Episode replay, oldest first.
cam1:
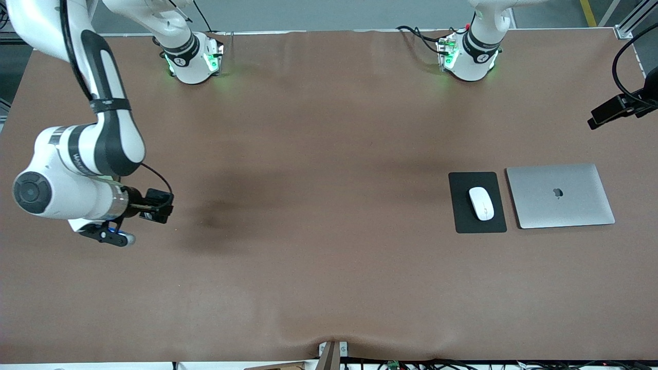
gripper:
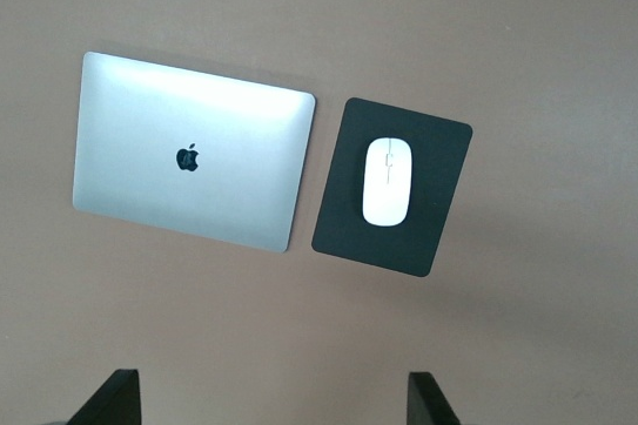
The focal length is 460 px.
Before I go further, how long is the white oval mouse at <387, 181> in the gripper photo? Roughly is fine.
0.11 m.
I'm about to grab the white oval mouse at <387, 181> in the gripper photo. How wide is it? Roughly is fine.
0.06 m.
